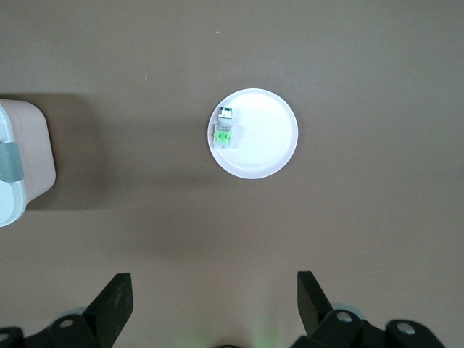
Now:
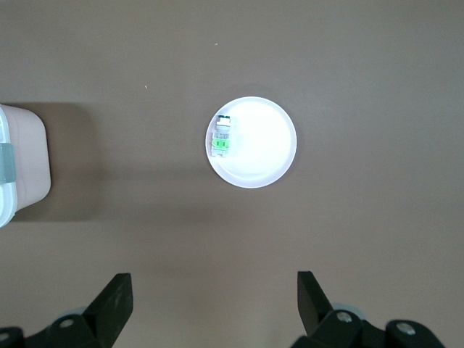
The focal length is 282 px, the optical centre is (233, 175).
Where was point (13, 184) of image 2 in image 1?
[21, 182]
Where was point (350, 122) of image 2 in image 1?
[352, 113]
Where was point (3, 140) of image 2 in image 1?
[8, 139]
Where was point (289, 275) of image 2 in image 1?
[287, 259]
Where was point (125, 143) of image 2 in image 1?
[127, 134]
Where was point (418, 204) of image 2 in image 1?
[413, 193]
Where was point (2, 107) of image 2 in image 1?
[1, 103]
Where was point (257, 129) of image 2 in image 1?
[259, 120]
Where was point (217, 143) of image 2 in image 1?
[219, 135]
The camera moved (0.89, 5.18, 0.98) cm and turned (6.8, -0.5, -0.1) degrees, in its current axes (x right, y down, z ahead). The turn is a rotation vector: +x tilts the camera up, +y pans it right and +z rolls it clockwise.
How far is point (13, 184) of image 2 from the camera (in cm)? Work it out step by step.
Same point in image 1: (21, 182)
Lens distortion: small
Without the rotation = (21, 182) rotated by (-6.8, 0.5, 0.1) degrees = (23, 215)
Disparity in y = 215 - 184 = 31 px
Pixels from centre = 215 - 175 = 40 px
Depth = (focal length × move down - pixels from centre × move ahead) / disparity = (282 × 5.18 - 40 × 0.98) / 31 = (1460.76 - 39.2) / 31 = 1421.56 / 31 = 45.9 cm
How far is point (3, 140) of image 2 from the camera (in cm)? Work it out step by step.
Same point in image 1: (8, 139)
Lens distortion: small
Without the rotation = (8, 139) rotated by (-6.8, 0.5, 0.1) degrees = (14, 172)
Disparity in y = 172 - 140 = 32 px
Pixels from centre = 172 - 175 = -3 px
Depth = (focal length × move down - pixels from centre × move ahead) / disparity = (282 × 5.18 - (-3) × 0.98) / 32 = (1460.76 - (-2.94)) / 32 = 1463.7 / 32 = 45.7 cm
